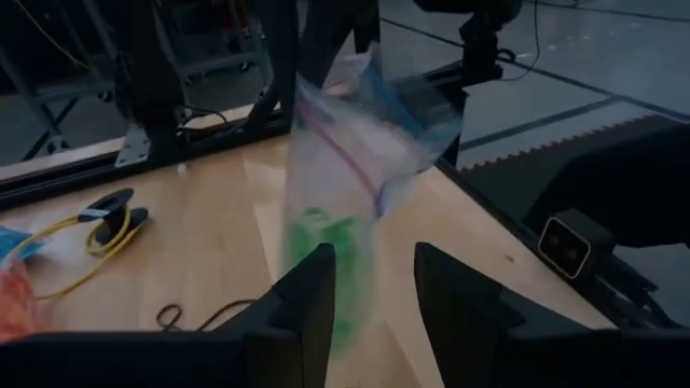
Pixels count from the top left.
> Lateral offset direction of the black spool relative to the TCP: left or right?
left
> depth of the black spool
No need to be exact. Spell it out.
four hundred ten millimetres
